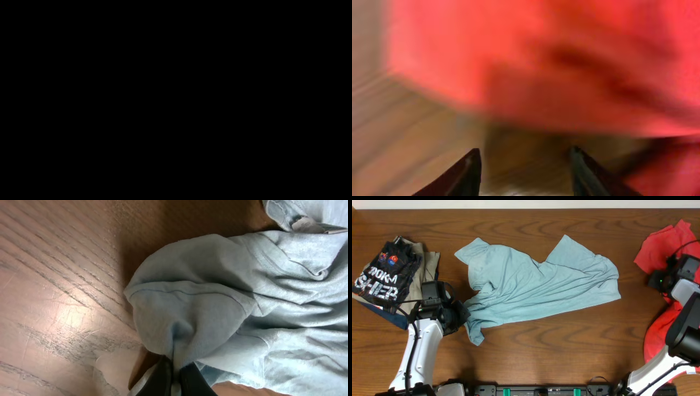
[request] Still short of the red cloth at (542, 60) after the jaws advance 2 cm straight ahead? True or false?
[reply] True.
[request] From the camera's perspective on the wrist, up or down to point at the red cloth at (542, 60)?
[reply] Up.
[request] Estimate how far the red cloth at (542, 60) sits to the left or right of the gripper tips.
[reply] Right: 1.0 cm.
